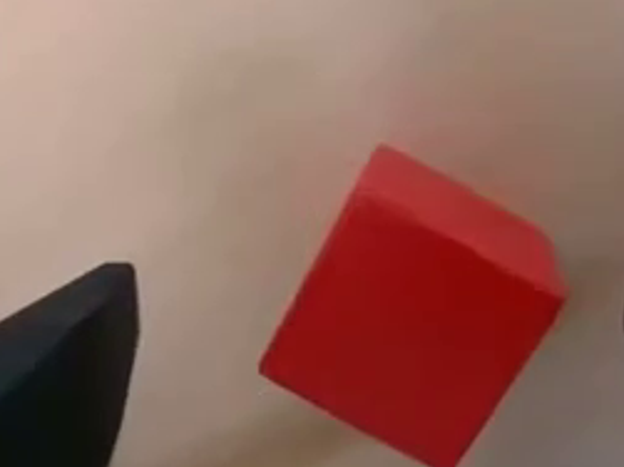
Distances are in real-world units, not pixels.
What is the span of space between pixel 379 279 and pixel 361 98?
0.036m

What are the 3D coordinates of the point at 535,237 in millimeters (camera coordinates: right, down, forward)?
(33, 0, 120)

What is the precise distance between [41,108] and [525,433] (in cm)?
9.7

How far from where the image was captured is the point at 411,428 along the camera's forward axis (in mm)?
106

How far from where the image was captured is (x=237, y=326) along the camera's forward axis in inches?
5.50

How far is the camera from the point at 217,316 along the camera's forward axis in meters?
0.140

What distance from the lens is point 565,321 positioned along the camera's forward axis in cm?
12.9

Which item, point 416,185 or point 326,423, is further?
point 326,423

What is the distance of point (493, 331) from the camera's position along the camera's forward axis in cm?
10.1

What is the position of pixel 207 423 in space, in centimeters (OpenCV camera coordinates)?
(-1.9, 3.4, 14.6)

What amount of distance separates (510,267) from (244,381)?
60mm

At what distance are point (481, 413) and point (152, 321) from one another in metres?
0.063

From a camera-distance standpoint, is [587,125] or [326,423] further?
[326,423]

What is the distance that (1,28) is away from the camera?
0.131 metres

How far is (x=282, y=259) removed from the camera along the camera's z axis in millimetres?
135

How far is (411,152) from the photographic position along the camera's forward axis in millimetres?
126

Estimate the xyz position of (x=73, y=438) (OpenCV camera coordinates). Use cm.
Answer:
(-2.6, 2.2, 8.9)

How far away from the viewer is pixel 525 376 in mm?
133

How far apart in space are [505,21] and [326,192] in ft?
0.125

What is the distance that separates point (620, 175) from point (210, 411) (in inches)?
3.14
